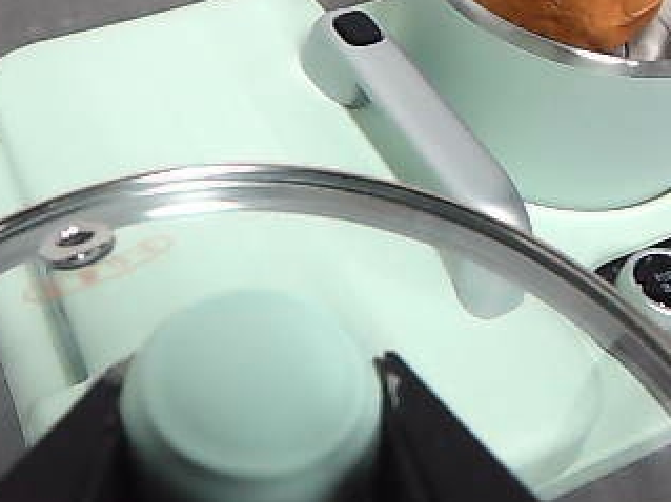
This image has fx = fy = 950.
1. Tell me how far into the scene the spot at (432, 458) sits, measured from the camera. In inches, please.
4 inches
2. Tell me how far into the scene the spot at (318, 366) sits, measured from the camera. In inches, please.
4 inches
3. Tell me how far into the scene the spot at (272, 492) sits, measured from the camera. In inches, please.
4 inches
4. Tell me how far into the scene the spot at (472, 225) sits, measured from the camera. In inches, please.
8 inches
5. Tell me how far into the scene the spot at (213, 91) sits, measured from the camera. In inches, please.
16 inches
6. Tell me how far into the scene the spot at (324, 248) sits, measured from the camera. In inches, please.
8 inches
